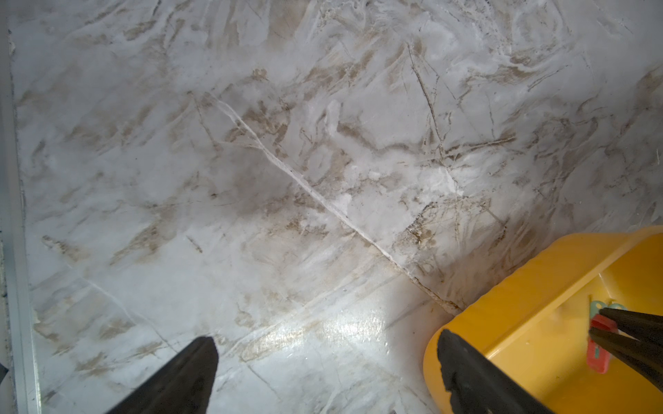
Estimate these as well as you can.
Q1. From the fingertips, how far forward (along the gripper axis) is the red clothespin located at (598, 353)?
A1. The red clothespin located at (598, 353): 6.4 centimetres.

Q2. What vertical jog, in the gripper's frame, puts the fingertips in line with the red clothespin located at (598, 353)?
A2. It's 9.9 centimetres down.

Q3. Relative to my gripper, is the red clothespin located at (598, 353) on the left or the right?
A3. It's right for the red clothespin located at (598, 353).

